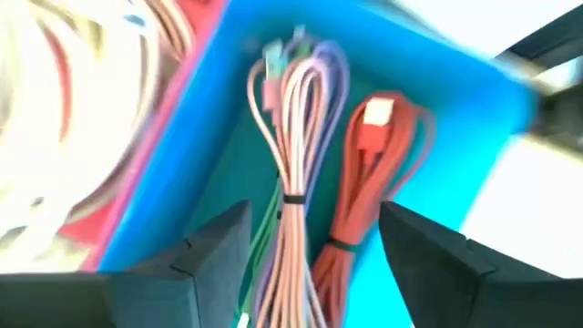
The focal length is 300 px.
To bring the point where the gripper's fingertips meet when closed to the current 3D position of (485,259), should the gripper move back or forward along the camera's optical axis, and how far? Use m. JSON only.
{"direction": "back", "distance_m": 0.044}

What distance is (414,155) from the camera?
0.158 m

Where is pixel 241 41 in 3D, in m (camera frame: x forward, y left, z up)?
(0.128, 0.021, 0.052)

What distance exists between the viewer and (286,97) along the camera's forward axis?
129 mm

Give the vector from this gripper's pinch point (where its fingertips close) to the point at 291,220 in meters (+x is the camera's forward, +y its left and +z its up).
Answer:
(0.023, 0.010, -0.008)

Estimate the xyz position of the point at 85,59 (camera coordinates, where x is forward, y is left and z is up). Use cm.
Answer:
(10.3, 7.2, 3.6)

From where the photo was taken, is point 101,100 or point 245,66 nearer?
point 101,100

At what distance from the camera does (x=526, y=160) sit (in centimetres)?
16.8

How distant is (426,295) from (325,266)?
8.1 cm

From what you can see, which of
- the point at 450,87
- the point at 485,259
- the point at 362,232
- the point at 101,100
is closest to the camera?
the point at 485,259

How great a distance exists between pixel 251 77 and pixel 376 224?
101 millimetres

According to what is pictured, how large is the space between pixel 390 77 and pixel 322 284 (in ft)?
0.362

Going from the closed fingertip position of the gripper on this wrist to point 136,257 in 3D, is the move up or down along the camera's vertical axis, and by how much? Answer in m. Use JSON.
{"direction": "down", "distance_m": 0.024}

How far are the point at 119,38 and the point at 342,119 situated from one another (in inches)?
4.28

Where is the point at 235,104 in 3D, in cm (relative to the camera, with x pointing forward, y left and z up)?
(15.6, 2.9, 3.1)

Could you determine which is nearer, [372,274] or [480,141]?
[480,141]

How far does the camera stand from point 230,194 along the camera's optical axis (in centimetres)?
17.0

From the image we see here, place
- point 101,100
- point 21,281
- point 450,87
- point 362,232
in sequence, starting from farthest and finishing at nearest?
point 362,232, point 450,87, point 101,100, point 21,281

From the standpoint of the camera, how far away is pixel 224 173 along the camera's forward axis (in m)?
0.170

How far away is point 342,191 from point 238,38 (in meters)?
0.091

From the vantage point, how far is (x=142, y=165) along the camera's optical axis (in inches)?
4.33

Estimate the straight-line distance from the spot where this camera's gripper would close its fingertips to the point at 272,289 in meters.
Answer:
0.050

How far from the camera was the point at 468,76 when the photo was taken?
0.121m

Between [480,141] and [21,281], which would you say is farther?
[480,141]

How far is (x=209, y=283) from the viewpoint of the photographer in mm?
65

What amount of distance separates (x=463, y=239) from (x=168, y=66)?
11.7 cm

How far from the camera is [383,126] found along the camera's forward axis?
0.504 ft
